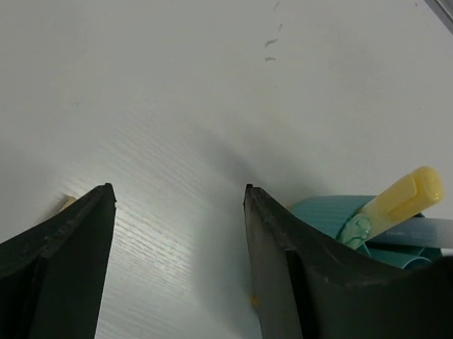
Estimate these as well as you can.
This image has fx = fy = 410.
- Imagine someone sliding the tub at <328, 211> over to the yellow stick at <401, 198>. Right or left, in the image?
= right
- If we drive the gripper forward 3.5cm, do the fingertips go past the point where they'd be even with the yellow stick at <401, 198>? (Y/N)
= N.
